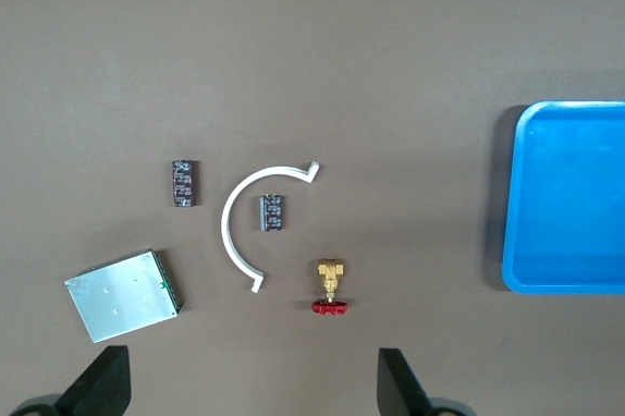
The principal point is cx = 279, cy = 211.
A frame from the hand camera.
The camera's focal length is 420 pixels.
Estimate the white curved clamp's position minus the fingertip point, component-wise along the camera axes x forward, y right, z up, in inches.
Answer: (15.6, 1.3, 4.4)
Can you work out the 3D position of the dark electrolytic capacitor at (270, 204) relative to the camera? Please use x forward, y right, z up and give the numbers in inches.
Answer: (22.3, -0.5, 0.4)
